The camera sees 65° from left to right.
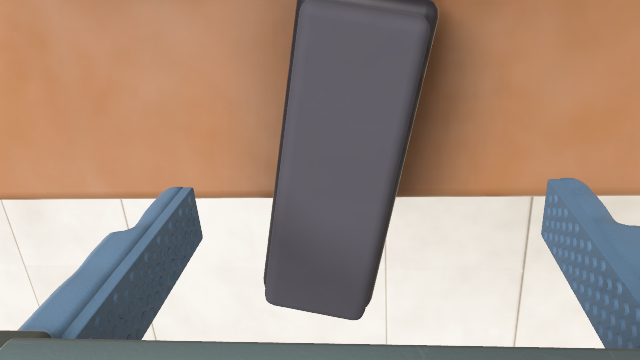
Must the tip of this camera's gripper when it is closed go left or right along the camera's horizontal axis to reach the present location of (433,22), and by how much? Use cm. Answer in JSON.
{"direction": "right", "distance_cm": 2.6}

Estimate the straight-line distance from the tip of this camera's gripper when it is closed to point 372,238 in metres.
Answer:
0.040

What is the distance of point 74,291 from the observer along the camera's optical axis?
0.376 ft

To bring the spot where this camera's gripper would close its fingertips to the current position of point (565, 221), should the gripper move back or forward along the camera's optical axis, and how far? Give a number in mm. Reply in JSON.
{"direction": "back", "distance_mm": 26}

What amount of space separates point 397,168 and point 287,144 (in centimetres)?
4.2

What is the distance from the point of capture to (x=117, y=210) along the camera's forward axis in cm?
116.2

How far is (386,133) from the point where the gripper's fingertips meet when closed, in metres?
0.033

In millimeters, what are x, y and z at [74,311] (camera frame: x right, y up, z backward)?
(-53, -28, -108)

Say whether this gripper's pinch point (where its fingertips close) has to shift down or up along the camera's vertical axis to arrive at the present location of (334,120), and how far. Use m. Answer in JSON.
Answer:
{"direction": "up", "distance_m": 0.031}

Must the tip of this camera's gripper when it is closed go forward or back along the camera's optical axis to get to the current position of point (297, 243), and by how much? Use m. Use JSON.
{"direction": "forward", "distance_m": 0.041}

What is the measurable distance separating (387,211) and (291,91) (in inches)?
2.35

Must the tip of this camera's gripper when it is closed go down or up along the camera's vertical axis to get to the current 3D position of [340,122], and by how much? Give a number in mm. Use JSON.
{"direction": "up", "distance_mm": 30}

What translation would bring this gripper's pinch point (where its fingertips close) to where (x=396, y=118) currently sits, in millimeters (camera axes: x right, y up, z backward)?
(13, 32, -15)

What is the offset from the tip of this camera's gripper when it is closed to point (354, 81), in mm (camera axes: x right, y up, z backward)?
(-2, 44, -11)

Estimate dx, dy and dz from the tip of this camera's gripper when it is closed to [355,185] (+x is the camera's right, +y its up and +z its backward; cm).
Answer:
(-0.1, 0.8, -2.8)

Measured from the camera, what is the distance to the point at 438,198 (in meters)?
1.058

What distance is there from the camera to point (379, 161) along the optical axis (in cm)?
18.6

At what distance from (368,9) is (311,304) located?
0.402 feet

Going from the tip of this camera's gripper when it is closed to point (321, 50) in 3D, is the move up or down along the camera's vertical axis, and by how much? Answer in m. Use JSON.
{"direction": "up", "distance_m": 0.054}

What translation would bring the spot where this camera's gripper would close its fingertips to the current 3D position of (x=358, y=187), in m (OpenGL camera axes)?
(0.000, 0.007, -0.028)
